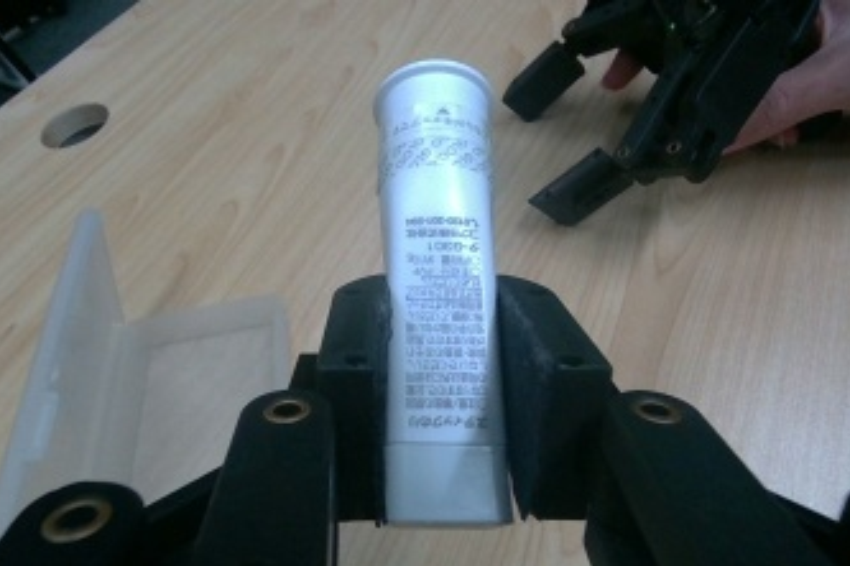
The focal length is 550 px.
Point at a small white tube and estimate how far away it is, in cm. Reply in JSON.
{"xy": [445, 475], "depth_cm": 8.3}
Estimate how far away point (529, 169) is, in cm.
28.7
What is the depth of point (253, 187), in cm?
31.4
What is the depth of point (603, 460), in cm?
7.2
